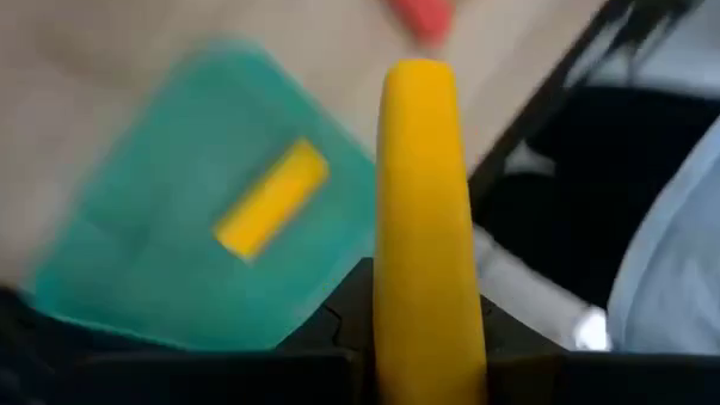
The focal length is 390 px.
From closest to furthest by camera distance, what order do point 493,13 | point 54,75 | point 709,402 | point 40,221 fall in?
point 709,402, point 54,75, point 40,221, point 493,13

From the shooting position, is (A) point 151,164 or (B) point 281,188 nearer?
(A) point 151,164

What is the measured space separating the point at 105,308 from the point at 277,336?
0.12 m

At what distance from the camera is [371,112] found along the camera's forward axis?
0.839ft

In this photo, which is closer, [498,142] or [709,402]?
[709,402]

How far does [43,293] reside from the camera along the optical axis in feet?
0.66

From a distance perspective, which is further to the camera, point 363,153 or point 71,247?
point 363,153

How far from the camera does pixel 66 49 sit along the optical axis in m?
0.17

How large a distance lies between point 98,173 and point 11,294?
75mm

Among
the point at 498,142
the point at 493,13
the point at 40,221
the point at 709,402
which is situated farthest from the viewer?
the point at 498,142

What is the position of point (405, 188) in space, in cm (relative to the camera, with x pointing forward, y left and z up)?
(6.9, -0.8, 0.3)

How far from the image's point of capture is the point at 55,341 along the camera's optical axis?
0.618ft

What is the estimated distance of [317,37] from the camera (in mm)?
216

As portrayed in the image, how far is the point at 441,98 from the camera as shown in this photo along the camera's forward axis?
0.259ft

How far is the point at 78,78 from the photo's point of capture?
0.561 feet

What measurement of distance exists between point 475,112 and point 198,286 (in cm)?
23.6

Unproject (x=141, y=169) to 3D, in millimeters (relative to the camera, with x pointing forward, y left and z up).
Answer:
(200, 113, 17)

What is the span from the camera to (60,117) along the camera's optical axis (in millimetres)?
174

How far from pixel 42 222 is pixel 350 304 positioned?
0.19 m

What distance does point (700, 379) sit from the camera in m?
0.04

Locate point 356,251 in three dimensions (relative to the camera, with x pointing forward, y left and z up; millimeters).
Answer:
(298, 3, -38)

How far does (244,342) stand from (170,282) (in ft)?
0.26

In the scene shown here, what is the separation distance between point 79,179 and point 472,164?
271 mm
